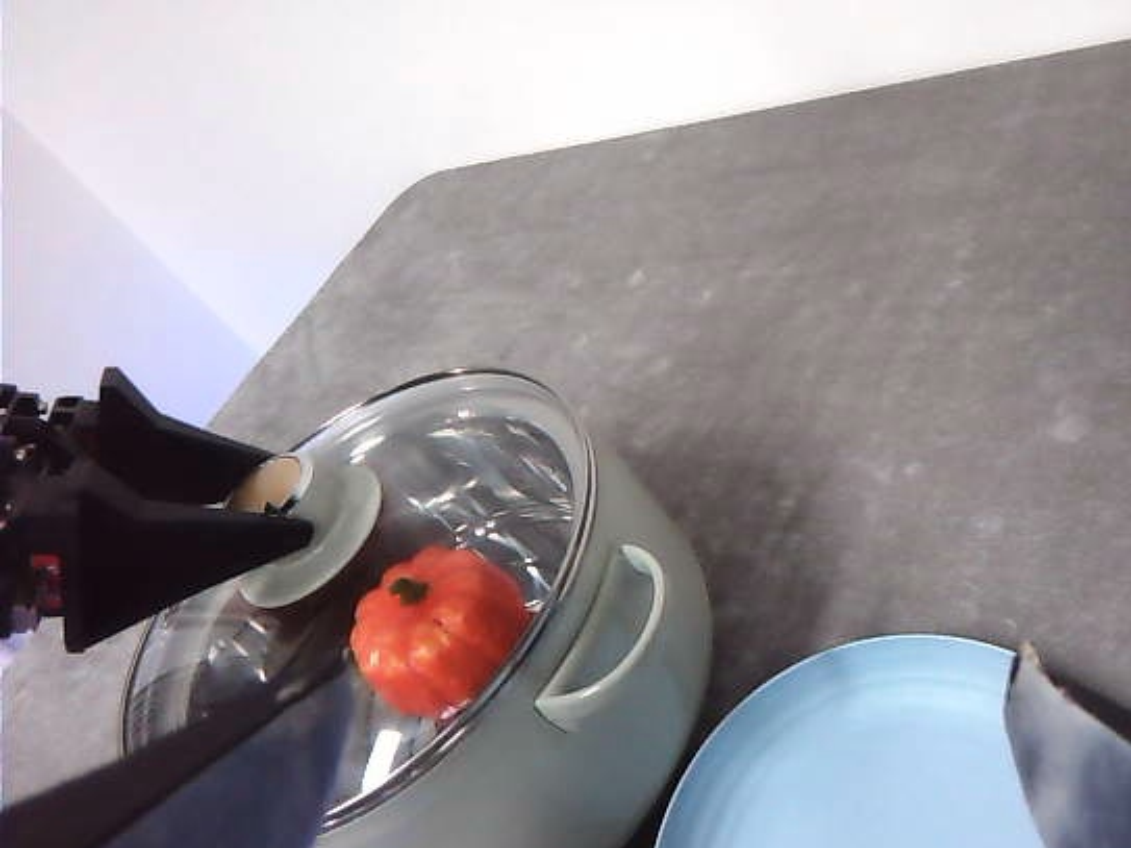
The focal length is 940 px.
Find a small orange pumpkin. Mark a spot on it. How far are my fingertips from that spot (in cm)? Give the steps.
Where the fingertips would meet: pixel (682, 678), depth ≈ 13.4 cm
Small orange pumpkin: pixel (438, 628), depth ≈ 41.5 cm
Ahead = object depth − fingertip depth = 41.5 − 13.4 = 28.1 cm
Right of the fingertips ≈ -10.8 cm
Down from the fingertips ≈ 3.2 cm
Straight-line distance = √(ahead² + right² + down²) = √(28.1² + (-10.8)² + 3.2²) = 30.3 cm
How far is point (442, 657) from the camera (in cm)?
41.3
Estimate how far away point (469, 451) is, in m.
0.472
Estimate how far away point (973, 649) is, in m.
0.381
